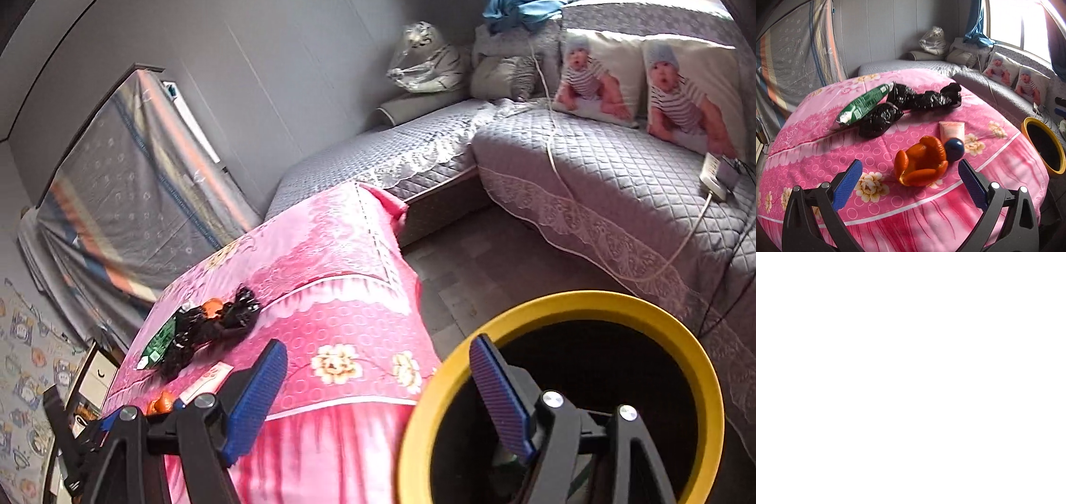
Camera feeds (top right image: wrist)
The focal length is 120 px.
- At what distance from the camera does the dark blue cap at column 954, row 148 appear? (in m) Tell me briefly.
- The depth is 0.151 m.
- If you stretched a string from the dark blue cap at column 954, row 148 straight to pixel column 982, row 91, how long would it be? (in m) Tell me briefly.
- They're about 0.956 m apart.
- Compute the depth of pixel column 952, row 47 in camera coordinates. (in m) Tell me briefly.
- 1.657 m, roughly.
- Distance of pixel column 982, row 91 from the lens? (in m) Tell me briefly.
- Somewhere near 0.863 m.
